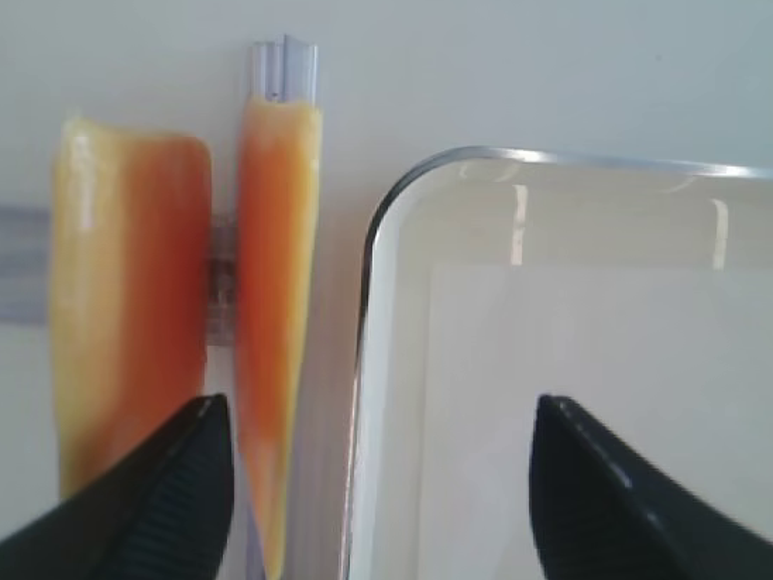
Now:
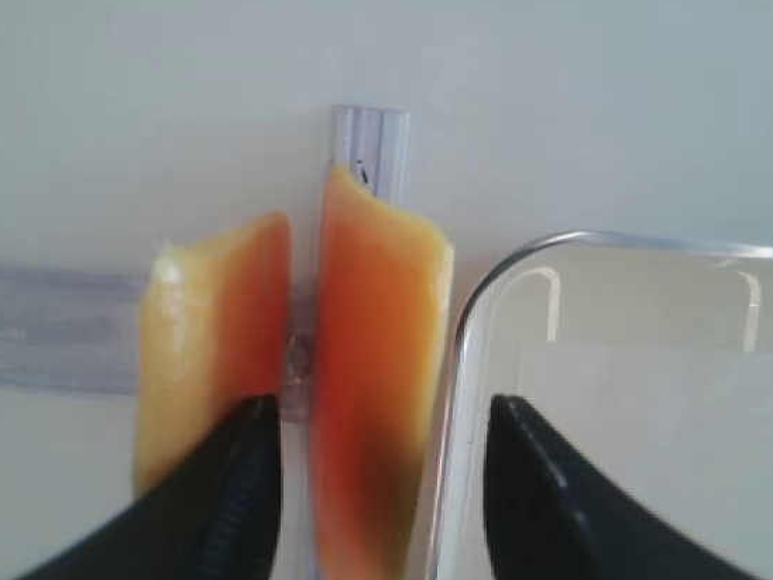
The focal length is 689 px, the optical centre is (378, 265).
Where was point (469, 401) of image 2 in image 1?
[385, 321]
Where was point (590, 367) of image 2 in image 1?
[494, 286]
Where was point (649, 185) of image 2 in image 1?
[539, 113]
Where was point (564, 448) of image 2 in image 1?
on the gripper
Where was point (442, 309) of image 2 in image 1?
[307, 161]
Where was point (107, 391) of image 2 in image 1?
[42, 321]
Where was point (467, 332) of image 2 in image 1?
[381, 255]
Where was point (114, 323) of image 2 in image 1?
[47, 255]
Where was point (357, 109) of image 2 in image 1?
[271, 44]
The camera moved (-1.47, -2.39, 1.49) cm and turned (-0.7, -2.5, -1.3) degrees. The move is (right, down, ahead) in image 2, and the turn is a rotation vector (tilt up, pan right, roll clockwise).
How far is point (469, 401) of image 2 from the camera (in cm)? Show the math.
In image 1: (385, 321)
Lens distortion: small
Without the rotation = (385, 321) rotated by (0.7, 2.5, 1.3) degrees = (414, 313)
Shift in y = 313 − 401 = -88 px
Pixels from centre = 313 − 265 = 48 px
Depth = (focal length × move down − pixels from centre × move ahead) ÷ shift = (689 × (-2.39) − 48 × 1.49) ÷ (-88) = (-1646.71 − 71.52) ÷ (-88) = -1718.23 ÷ (-88) = 19.5 cm
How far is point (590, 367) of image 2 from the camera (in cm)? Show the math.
In image 1: (494, 286)
Lens distortion: small
Without the rotation = (494, 286) rotated by (0.7, 2.5, 1.3) degrees = (525, 281)
Shift in y = 281 − 367 = -86 px
Pixels from centre = 281 − 265 = 16 px
Depth = (focal length × move down − pixels from centre × move ahead) ÷ shift = (689 × (-2.39) − 16 × 1.49) ÷ (-86) = (-1646.71 − 23.84) ÷ (-86) = -1670.55 ÷ (-86) = 19.4 cm
